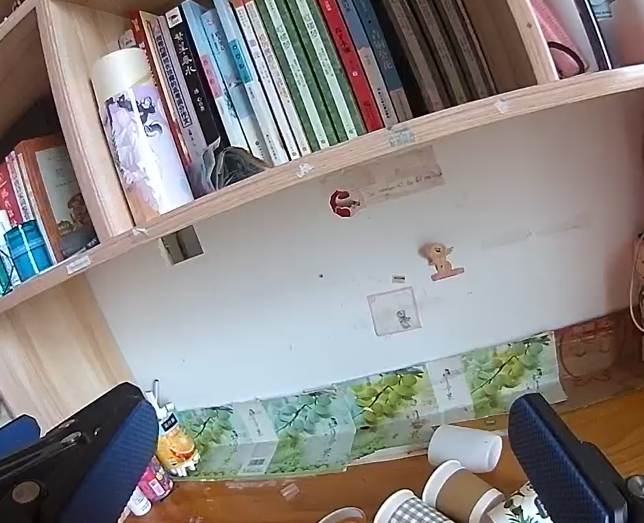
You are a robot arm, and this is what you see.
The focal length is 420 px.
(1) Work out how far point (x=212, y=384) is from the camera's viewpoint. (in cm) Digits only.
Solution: 74.6
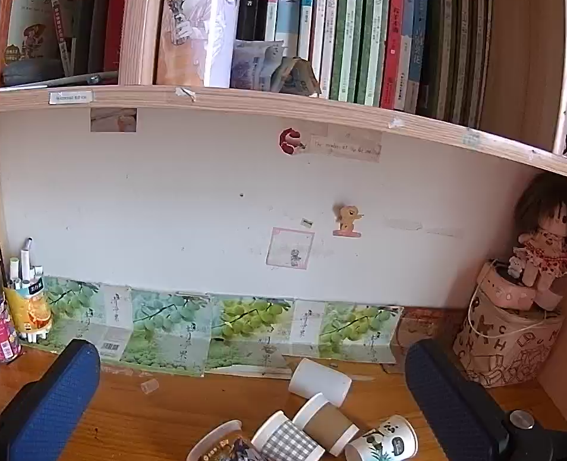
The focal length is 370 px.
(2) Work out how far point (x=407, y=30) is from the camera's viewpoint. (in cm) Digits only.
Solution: 37.0
